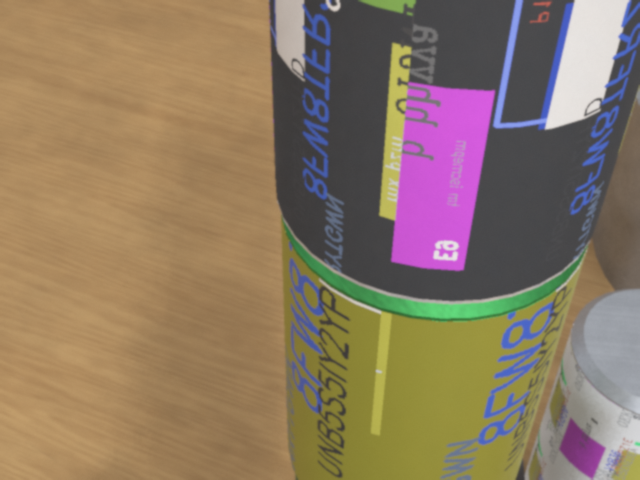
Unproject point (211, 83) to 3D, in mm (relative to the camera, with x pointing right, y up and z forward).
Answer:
(-83, 120, 683)

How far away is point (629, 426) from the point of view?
0.338 meters

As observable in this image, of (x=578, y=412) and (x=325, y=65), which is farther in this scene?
(x=578, y=412)

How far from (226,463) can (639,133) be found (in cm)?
27.7

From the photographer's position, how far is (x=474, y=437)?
0.224 metres

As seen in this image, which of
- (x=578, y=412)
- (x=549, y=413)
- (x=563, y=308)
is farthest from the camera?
(x=549, y=413)

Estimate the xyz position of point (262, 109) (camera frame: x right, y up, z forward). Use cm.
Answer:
(-4.2, 9.6, 66.0)

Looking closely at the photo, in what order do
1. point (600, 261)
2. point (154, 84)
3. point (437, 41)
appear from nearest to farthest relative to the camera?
point (437, 41)
point (600, 261)
point (154, 84)

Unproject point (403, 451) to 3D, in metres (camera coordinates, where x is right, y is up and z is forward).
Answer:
(0.021, -0.054, 0.226)

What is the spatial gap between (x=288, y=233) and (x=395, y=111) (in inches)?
2.46

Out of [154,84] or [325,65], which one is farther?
[154,84]

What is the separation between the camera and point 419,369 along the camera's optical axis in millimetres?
202

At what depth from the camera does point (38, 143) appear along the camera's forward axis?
62.9 centimetres

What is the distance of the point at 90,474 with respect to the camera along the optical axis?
1.455 feet

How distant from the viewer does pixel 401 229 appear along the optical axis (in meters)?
0.169

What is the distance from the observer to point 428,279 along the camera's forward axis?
176 mm

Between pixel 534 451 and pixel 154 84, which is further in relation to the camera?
pixel 154 84

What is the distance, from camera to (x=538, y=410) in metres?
0.473

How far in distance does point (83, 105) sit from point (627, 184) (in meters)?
0.389

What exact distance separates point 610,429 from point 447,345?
179mm

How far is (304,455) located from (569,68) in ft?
0.500

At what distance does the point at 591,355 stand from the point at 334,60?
0.760 feet

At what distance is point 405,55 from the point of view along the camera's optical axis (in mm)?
143
